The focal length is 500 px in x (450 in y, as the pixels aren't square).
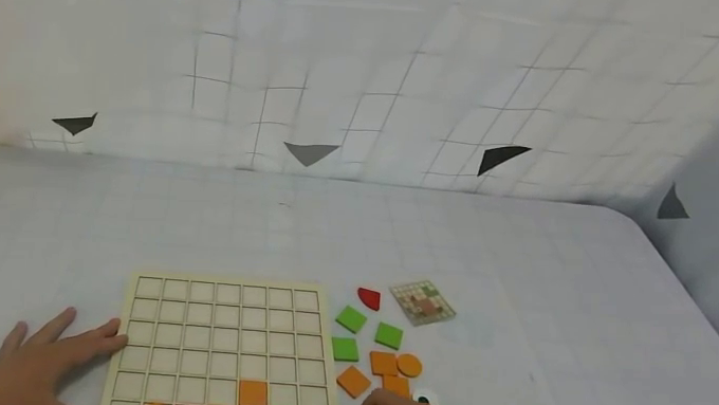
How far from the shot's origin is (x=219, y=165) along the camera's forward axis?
68.6cm

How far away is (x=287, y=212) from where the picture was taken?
0.67 m

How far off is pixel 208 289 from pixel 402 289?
0.23 metres

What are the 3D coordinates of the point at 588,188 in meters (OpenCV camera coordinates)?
(0.331, -0.024, 0.860)

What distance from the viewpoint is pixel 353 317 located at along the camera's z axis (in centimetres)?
57.4

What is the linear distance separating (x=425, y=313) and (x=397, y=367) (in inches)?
3.41

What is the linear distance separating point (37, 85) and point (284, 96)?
11.91 inches

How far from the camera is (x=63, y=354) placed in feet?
1.32

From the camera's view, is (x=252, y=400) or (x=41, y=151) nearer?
(x=252, y=400)

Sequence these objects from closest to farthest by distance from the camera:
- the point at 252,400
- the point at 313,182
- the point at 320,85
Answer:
1. the point at 252,400
2. the point at 320,85
3. the point at 313,182

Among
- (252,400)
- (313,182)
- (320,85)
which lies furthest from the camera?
(313,182)

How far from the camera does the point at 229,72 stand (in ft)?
1.87

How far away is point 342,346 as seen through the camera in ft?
1.78

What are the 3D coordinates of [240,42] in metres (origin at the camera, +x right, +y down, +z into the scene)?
(-0.129, -0.197, 0.539)

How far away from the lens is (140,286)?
0.51m

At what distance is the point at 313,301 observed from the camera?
572mm

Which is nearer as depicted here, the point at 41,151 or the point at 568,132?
the point at 41,151

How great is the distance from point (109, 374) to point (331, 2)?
0.46m

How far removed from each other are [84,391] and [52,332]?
0.07m

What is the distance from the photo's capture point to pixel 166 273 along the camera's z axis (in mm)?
534

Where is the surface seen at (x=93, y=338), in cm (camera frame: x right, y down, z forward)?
(-25.1, 14.7, 44.4)

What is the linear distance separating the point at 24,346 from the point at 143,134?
33.1cm
